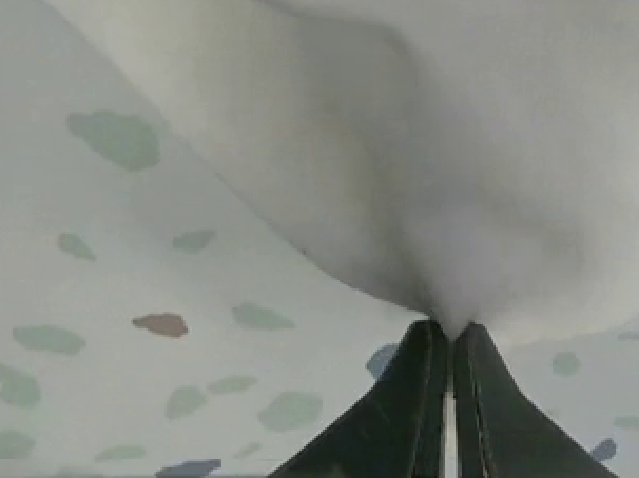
Q1. Who's closer to the camera, point (68, 371) or point (98, 3)?
A1. point (98, 3)

Q2. Along the viewing direction, how far away is point (182, 335) (centimeters)? Digits only.
A2. 18.6

Q3. Calculate the distance from point (119, 354) to point (98, 3). [centimeters] Digits only.
A3. 9.1

Q4. Find the depth of point (599, 241). [centimeters] Digits only.
A4. 15.6

Q5. At what distance from the camera does point (119, 354) appear (centimeters)? Digits only.
A5. 19.0

Q6. Camera-to-point (131, 264) range (centimeters)? Digits only.
A6. 16.7

Q7. Could you work out the distance between point (599, 241) and point (182, 335) (centimeters)? Digits only.
A7. 9.1

